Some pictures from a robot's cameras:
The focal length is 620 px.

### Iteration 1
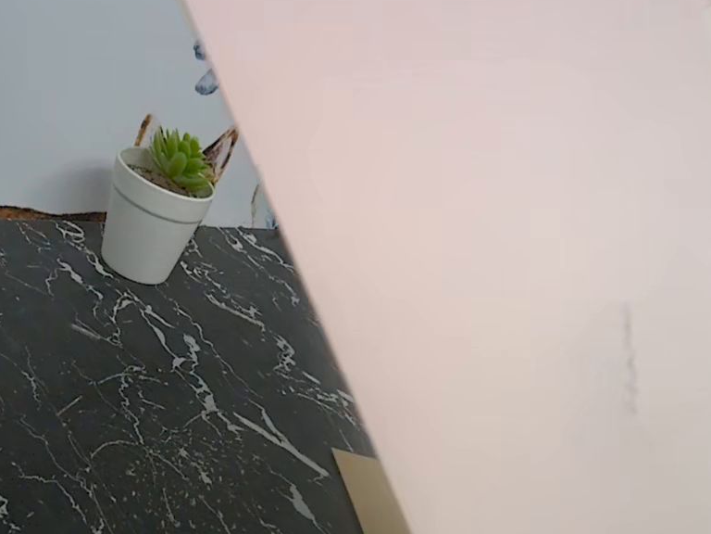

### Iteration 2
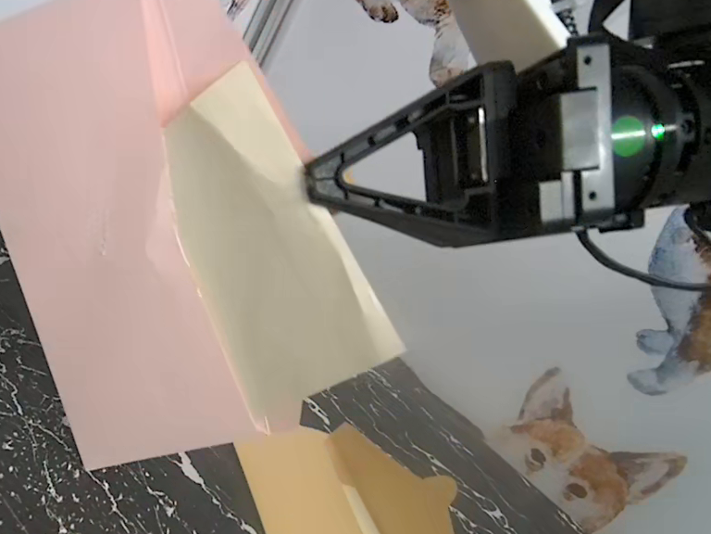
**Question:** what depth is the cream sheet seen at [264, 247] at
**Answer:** Roughly 261 mm from the viewpoint.

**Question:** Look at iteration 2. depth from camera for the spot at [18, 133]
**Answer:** The camera is 243 mm from the spot at [18, 133].

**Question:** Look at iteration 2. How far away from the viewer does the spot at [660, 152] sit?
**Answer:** I'd estimate 288 mm.

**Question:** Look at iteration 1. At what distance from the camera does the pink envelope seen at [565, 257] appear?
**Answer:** 138 mm or so.

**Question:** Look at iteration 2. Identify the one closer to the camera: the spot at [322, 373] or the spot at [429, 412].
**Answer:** It looks like the spot at [322, 373] is nearer.

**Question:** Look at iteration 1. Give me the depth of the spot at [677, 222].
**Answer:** Around 152 mm.

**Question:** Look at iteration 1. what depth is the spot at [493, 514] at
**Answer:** 121 mm, roughly.

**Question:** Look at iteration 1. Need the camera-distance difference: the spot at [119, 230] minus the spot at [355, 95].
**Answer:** The gap is 390 mm.

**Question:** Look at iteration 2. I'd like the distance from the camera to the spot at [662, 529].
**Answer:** 689 mm or so.

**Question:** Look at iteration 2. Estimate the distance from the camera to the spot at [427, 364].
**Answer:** 764 mm from the camera.

